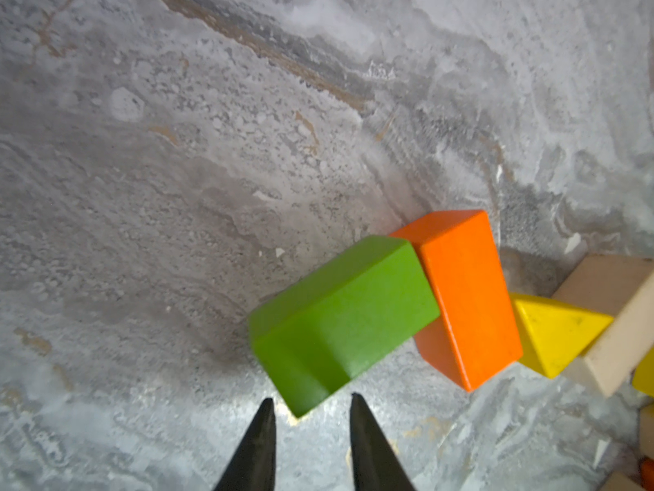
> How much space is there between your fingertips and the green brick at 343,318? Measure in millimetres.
Something like 33 millimetres.
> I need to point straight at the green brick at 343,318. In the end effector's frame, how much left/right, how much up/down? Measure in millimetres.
It's 10 millimetres right and 30 millimetres up.
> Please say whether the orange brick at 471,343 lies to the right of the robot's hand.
Yes
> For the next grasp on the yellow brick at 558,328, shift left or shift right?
Going by the photo, right.
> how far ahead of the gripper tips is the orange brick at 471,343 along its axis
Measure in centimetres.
Around 1.4 centimetres to go.
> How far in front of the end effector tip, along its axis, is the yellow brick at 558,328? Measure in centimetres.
Looks like 2.4 centimetres.
